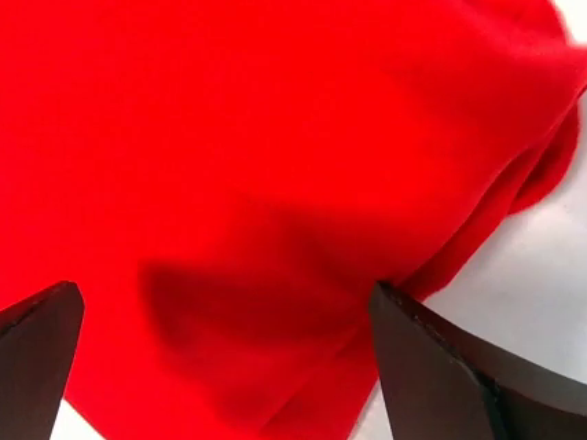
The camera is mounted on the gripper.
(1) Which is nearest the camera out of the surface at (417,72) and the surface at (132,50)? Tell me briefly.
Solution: The surface at (417,72) is in front.
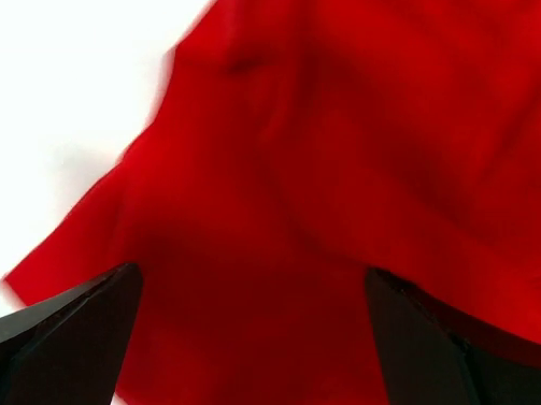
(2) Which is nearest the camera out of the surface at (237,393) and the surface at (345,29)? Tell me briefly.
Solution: The surface at (345,29) is in front.
